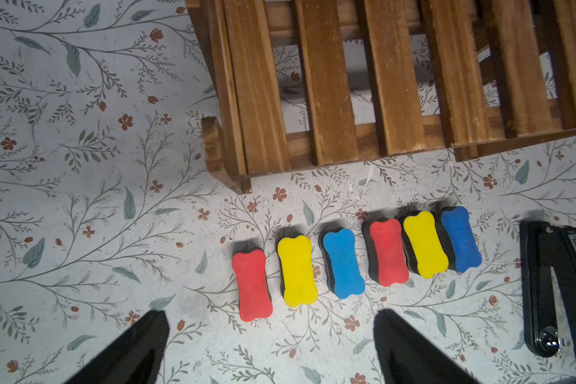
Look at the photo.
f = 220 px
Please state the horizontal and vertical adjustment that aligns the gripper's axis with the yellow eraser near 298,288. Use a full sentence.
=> The in-plane displacement from the gripper axis to the yellow eraser near 298,288 amounts to 35mm right and 104mm down.
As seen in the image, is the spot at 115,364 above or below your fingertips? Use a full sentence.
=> In the image, the spot at 115,364 is below the fingertips.
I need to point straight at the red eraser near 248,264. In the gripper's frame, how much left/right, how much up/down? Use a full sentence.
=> The alignment correction needed for the red eraser near 248,264 in the tool frame is 19mm left and 80mm down.
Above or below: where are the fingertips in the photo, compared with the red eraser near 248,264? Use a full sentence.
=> In the photo, the fingertips are below the red eraser near 248,264.
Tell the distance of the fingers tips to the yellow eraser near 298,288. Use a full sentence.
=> The yellow eraser near 298,288 lies roughly 155mm from the fingertips.
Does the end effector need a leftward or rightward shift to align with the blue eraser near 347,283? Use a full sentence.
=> With the gripper as reference, the blue eraser near 347,283 sits to the right.
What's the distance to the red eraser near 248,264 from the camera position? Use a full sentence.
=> The camera sees the red eraser near 248,264 at a depth of 238mm.
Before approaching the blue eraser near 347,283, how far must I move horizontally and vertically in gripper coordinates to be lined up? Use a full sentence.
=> To line the gripper up with the blue eraser near 347,283 in its own frame, it should move 89mm right and 103mm down.
